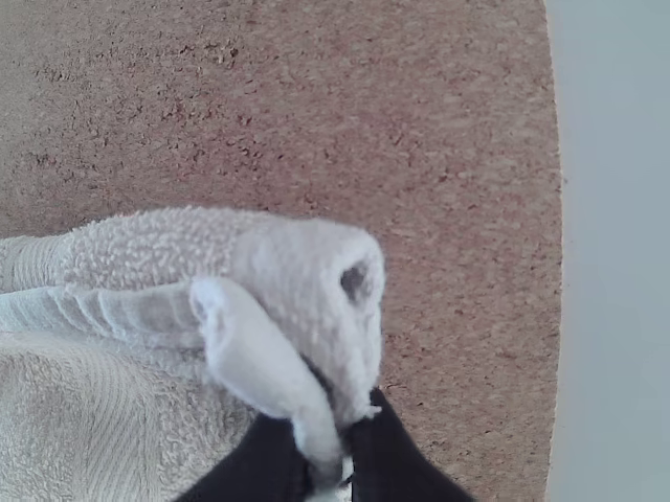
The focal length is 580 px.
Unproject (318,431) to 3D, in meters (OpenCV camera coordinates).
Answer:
(-0.003, 0.024, 0.081)

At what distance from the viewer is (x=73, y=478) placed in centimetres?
12.0

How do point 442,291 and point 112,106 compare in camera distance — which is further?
point 112,106

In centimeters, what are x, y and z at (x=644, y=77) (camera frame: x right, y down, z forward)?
(5.8, -3.6, 9.0)

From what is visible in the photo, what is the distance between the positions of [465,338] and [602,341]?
2.7 centimetres

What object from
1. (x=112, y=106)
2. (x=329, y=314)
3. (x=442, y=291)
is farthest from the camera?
(x=112, y=106)

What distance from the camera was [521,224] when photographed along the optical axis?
0.321 feet

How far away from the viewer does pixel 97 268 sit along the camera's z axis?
0.102 metres

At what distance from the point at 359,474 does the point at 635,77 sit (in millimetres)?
86

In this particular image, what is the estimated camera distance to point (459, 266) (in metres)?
0.102

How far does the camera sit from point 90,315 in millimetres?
105

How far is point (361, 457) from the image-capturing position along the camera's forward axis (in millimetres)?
64

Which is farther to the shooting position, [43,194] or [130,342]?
[43,194]

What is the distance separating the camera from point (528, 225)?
9.7cm

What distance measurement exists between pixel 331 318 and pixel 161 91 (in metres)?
0.071

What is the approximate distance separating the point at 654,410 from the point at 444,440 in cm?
4.5

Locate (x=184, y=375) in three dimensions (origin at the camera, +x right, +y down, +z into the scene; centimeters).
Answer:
(-3.0, 2.2, 10.6)

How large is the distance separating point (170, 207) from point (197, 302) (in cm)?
3.9

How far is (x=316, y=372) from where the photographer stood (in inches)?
3.35

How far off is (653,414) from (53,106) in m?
0.164

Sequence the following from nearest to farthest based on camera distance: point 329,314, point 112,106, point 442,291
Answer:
point 329,314
point 442,291
point 112,106

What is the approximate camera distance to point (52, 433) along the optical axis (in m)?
0.120

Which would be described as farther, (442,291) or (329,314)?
(442,291)
